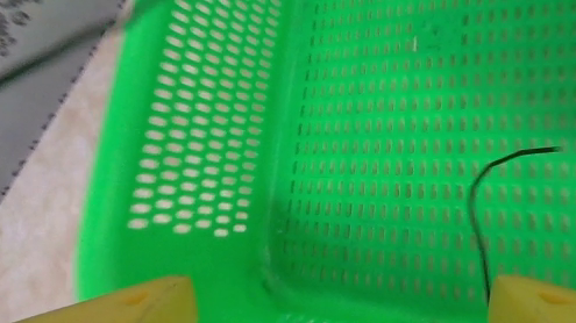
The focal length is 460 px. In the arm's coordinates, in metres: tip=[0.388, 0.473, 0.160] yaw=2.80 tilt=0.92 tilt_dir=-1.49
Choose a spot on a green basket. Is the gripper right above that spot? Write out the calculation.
Green basket: at (392, 15)
Spot straight below the gripper: (486, 297)
Error right in the picture ≈ -0.035 m
Error up in the picture ≈ 0.157 m
Picture right, in the arm's axes = (cos(yaw), sin(yaw)) = (cos(2.80), sin(2.80)) = (-0.942, 0.335)
Picture up, in the arm's axes = (-sin(yaw), cos(yaw)) = (-0.335, -0.942)
Move = error right × picture right + error up × picture up = -0.035 × (-0.942, 0.335) + 0.157 × (-0.335, -0.942) = (-0.020, -0.160) m
Goal = tip + move = (0.388, 0.473) + (-0.020, -0.160) = (0.368, 0.313) m
Length of the move = √((-0.020)² + (-0.160)²) = 0.161 m
Lined up (within 0.02 m)? 0.161 ≥ 0.02, so no
